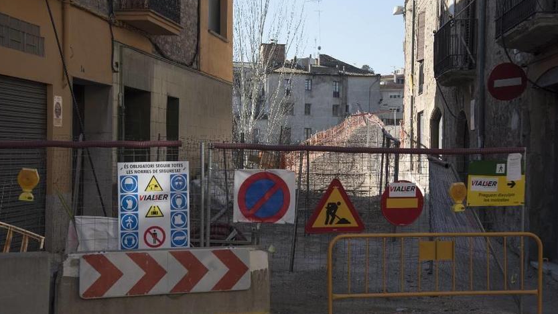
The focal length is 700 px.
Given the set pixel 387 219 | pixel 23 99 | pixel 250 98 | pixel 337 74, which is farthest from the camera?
pixel 337 74

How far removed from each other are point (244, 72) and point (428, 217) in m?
27.5

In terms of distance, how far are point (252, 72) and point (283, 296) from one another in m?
27.0

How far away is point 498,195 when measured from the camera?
729 cm

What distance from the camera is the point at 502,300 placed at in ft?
26.8

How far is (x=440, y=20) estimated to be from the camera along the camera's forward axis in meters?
19.3

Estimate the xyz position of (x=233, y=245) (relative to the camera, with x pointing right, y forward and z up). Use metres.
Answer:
(-0.48, 7.29, -0.93)

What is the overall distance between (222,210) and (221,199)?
374mm

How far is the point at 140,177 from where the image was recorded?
22.1ft

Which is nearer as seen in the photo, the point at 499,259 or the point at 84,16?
the point at 499,259

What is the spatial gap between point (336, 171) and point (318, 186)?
308mm

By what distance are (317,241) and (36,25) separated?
5.54 meters

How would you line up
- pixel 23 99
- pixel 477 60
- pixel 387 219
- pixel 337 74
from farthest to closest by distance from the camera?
1. pixel 337 74
2. pixel 477 60
3. pixel 23 99
4. pixel 387 219

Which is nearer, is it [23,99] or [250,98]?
[23,99]

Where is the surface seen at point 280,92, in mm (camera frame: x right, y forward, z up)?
(119, 62148, 5690)

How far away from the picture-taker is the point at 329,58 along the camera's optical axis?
75.0m

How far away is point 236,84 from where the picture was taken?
121 ft

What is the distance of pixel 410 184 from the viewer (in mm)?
7327

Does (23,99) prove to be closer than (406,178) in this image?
No

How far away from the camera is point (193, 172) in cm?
1329

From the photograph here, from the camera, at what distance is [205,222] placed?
7.15 meters

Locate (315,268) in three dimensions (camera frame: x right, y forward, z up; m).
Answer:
(0.46, 8.96, -1.42)

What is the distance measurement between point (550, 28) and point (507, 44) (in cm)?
125
